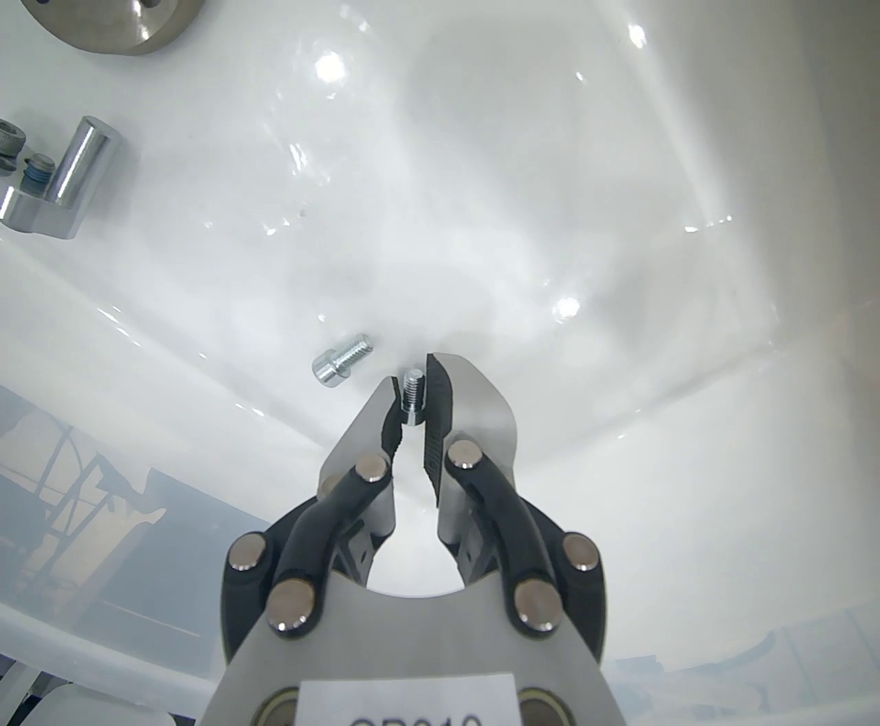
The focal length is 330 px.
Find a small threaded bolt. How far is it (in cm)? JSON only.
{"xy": [414, 377], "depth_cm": 12.5}
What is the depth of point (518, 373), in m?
0.13
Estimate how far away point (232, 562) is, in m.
0.07
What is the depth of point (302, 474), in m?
0.18
